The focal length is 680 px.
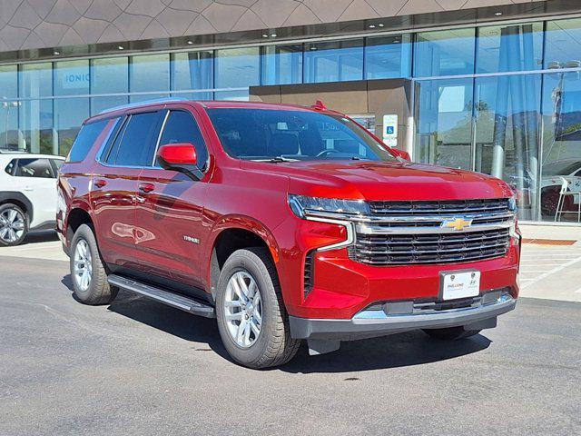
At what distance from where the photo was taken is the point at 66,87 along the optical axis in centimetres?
2416

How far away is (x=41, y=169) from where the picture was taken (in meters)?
13.1

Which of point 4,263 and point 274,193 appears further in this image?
point 4,263

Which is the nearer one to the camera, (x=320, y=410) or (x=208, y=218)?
(x=320, y=410)

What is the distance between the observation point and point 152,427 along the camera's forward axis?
12.1 feet

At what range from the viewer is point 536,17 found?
16344mm

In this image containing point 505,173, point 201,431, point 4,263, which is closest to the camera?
point 201,431

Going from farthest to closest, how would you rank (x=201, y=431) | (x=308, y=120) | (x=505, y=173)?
(x=505, y=173), (x=308, y=120), (x=201, y=431)

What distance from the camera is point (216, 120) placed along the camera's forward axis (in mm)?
5492

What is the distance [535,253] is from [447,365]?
738 cm

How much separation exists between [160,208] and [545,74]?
530 inches

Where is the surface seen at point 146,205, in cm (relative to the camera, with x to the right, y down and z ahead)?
(-123, -10, 582)

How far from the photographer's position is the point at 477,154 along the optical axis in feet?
56.6

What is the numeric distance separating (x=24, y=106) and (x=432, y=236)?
24051 millimetres

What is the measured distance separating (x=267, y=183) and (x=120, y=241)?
2314 mm

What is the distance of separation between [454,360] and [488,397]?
2.85ft

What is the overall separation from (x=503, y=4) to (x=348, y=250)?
1294 centimetres

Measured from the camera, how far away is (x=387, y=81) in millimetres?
17312

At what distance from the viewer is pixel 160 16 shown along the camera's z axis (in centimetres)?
1970

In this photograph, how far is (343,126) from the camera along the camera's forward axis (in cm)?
621

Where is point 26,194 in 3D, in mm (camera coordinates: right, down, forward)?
(-4886, -429, 12609)

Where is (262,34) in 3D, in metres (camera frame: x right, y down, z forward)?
(-0.77, -5.12, 18.95)
